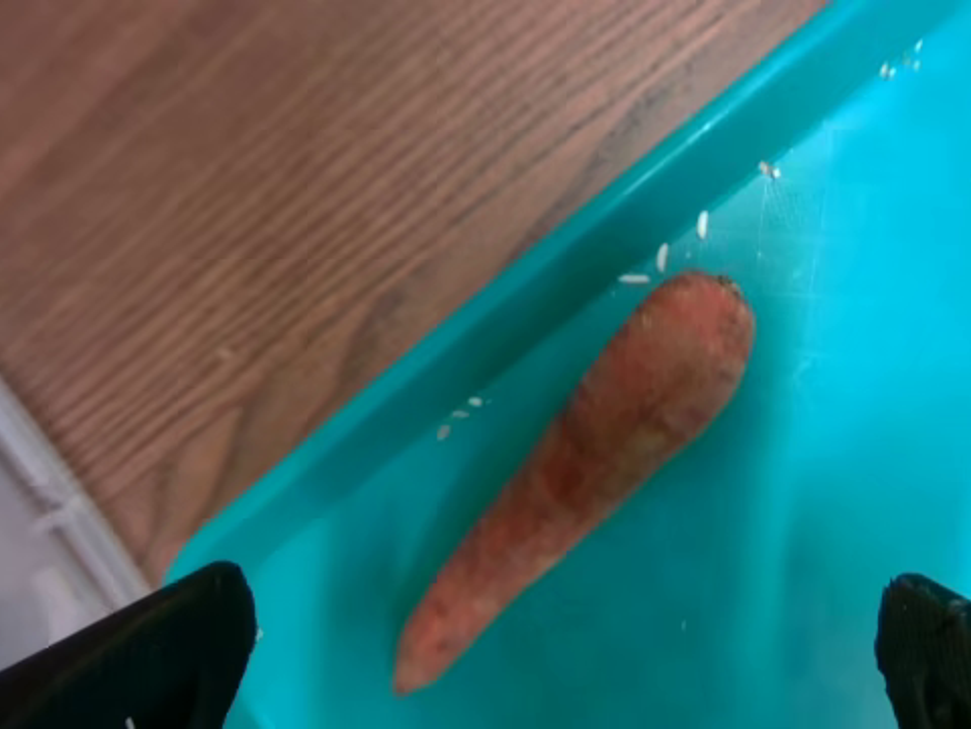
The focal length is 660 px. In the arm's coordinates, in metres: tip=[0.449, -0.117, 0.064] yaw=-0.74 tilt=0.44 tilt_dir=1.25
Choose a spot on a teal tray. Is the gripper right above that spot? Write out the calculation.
Teal tray: at (959, 438)
Spot straight below the gripper: (600, 519)
Gap right in the picture ≈ 0.076 m
Gap up in the picture ≈ 0.016 m
Picture right, in the arm's axes = (cos(yaw), sin(yaw)) = (cos(-0.74), sin(-0.74)) = (0.738, -0.674)
Picture up, in the arm's axes = (-sin(yaw), cos(yaw)) = (0.674, 0.738)
Move = gap right × picture right + gap up × picture up = 0.076 × (0.738, -0.674) + 0.016 × (0.674, 0.738) = (0.067, -0.039) m
New position = tip + move = (0.449, -0.117) + (0.067, -0.039) = (0.516, -0.156) m
Length of the move = √(0.067² + (-0.039)²) = 0.078 m
Lined up (within 0.02 m)? 0.078 ≥ 0.02, so no
